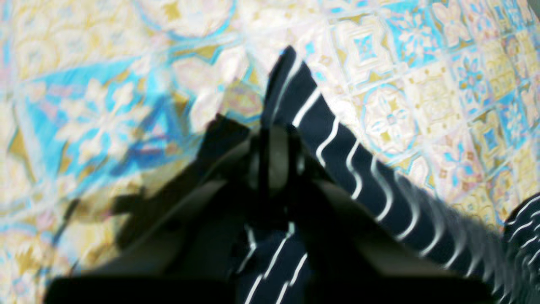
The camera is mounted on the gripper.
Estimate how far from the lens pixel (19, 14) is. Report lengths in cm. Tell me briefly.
Pixel (19, 14) is at a depth of 15.3 centimeters.
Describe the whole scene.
A dark gripper reaches in from the bottom of the view towards dark navy fabric with broken white stripes. The fabric lies on a surface with an ornate tile-like pattern in light blue, cream and yellow. A dark shadow falls across the pattern to the left of the gripper.
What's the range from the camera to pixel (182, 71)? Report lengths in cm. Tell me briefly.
The camera is separated from pixel (182, 71) by 19.0 centimeters.
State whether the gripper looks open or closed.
The gripper appears closed, with its dark fingers together, though the blur makes it hard to be certain.
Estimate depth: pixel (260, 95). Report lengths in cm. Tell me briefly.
Pixel (260, 95) has a depth from the camera of 20.2 centimeters.
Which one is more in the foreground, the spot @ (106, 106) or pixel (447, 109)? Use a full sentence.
Of the spot @ (106, 106) and pixel (447, 109), the camera is closer to the spot @ (106, 106).
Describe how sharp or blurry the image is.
Soft, with blurry areas.
